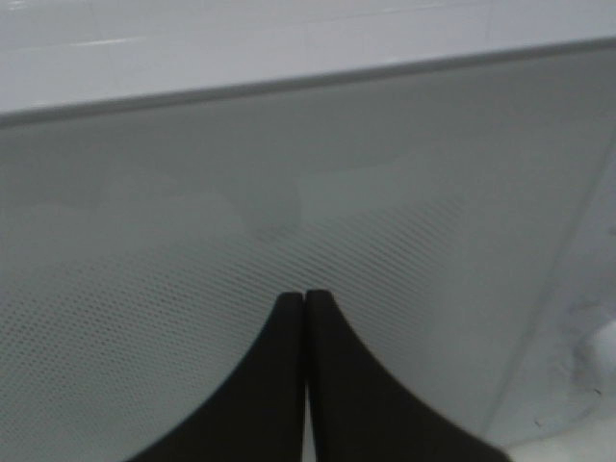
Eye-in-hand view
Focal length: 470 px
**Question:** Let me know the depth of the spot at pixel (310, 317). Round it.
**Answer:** 4 in.

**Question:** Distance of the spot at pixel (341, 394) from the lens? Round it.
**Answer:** 3 in.

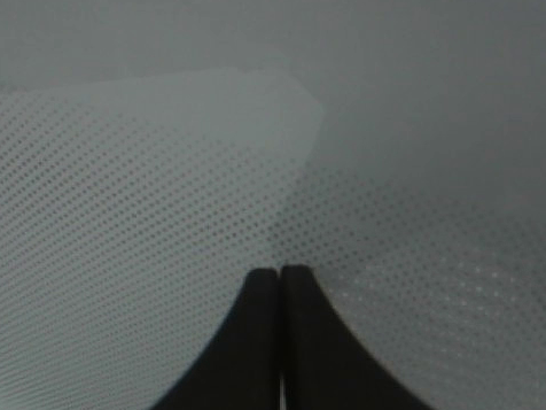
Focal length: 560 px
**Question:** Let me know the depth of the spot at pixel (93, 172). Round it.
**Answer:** 6 in.

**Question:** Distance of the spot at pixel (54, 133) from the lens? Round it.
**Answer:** 6 in.

